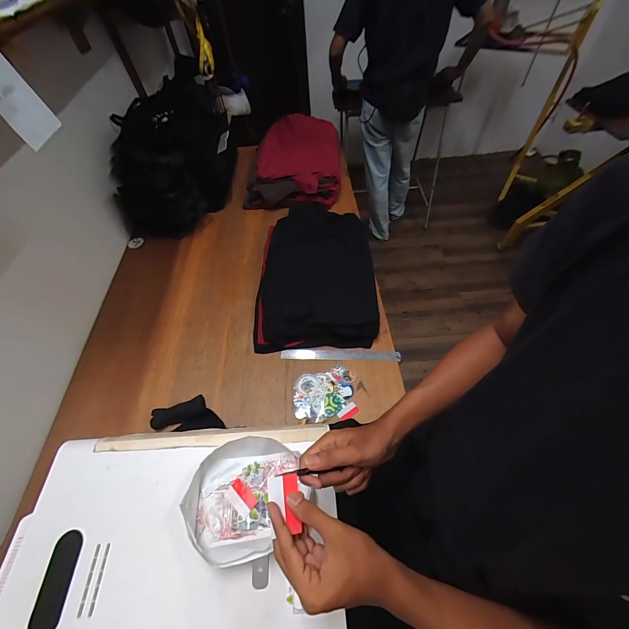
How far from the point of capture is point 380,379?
772 mm

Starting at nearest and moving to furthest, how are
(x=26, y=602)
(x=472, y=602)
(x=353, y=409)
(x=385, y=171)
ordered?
(x=472, y=602) → (x=26, y=602) → (x=353, y=409) → (x=385, y=171)

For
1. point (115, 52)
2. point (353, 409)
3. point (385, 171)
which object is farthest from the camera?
point (385, 171)

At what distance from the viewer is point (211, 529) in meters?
0.463

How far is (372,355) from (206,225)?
2.676 ft

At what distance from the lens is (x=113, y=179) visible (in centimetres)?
106.5

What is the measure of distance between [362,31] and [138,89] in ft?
3.692

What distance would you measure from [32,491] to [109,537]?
438mm

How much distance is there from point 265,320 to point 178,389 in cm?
28.7

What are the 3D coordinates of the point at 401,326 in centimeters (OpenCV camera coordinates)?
(52.3, 7.5, 177.2)

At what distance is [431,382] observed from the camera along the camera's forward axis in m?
0.437

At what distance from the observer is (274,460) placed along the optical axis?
1.715ft

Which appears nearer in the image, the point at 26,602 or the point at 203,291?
the point at 26,602

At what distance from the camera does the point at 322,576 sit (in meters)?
0.294

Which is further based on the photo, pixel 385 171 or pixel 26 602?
pixel 385 171

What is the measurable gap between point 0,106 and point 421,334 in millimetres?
1760

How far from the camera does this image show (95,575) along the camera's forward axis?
0.443 m

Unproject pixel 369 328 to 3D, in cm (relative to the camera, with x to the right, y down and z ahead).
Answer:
(14.9, 3.8, 79.8)

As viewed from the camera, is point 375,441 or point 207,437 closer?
point 375,441

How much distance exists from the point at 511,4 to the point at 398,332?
2.188 metres

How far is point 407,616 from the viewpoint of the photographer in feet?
0.933

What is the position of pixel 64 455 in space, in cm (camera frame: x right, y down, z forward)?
(-45.2, 25.4, 53.4)

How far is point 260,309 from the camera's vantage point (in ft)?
2.836
